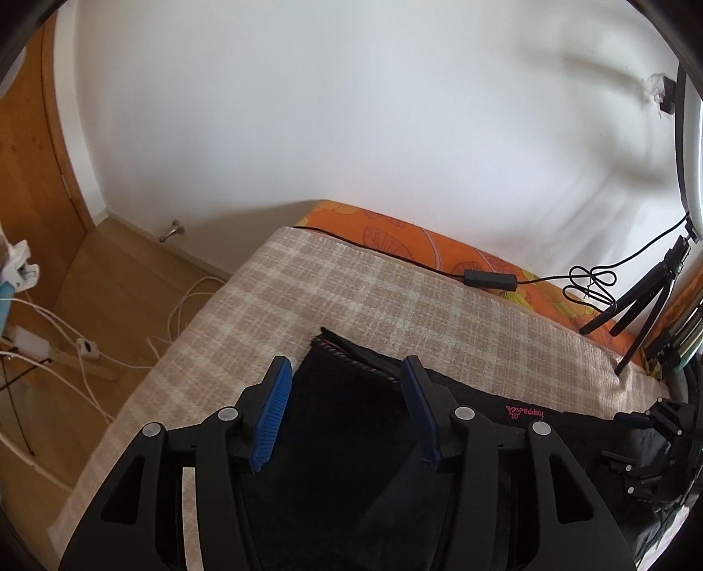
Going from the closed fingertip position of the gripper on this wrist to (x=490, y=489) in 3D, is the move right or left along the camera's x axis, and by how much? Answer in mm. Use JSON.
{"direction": "right", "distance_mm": 33}

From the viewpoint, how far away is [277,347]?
224mm

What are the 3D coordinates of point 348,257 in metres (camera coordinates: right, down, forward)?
(0.002, -0.037, 0.305)

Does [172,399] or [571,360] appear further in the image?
[571,360]

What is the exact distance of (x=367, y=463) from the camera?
0.516 ft

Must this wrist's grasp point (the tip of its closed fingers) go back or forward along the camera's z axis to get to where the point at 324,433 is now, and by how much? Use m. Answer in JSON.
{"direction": "forward", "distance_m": 0.043}

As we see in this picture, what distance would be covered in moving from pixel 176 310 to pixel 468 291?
0.717m

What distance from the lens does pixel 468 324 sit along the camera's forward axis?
0.254 meters

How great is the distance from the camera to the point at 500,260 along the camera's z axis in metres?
0.340

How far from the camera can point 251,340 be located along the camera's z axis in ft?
0.744

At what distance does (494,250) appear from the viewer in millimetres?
339

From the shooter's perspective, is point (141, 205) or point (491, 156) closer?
point (491, 156)

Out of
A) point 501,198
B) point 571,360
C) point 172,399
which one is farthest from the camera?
point 501,198

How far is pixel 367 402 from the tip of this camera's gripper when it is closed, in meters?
0.079

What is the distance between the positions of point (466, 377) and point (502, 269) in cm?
18.8

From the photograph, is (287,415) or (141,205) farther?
(141,205)

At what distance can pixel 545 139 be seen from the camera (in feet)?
0.679

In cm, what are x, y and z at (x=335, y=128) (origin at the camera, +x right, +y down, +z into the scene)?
(-1.6, -21.8, 31.6)

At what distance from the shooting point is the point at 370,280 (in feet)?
0.935

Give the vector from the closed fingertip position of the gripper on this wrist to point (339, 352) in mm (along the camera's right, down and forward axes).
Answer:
(-6, 17, 91)

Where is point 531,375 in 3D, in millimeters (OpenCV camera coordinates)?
(186, 85, 215)

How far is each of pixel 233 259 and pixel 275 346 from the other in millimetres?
499

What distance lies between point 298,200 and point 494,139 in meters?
0.315

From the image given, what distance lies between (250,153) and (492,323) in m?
0.439

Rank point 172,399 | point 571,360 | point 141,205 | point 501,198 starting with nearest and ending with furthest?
point 172,399 → point 571,360 → point 501,198 → point 141,205

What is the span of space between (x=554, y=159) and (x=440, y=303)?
0.225 meters

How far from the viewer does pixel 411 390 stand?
0.304 ft
